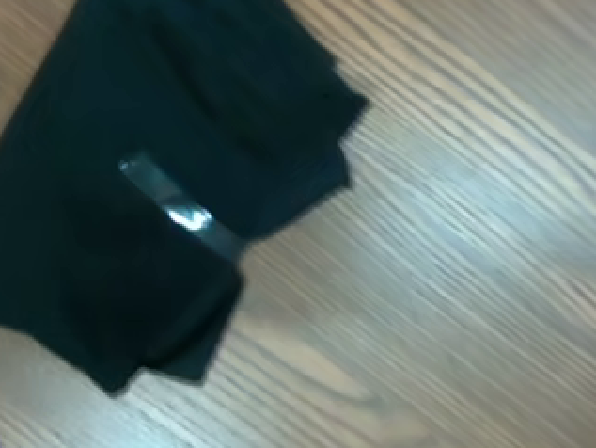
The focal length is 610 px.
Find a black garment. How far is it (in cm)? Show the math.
Position in the image: (188, 80)
Edge pixels: (35, 83), (289, 221)
Span in the image = √((289 − 35)² + (221 − 83)²) = 289 px
Actual span ≈ 13.2 cm
Distance from the camera = focal length × actual span ÷ span in the image = 610 × 13.2 ÷ 289 = 27.9 cm
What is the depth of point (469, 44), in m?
0.29
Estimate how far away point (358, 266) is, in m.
0.31
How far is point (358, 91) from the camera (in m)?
0.30
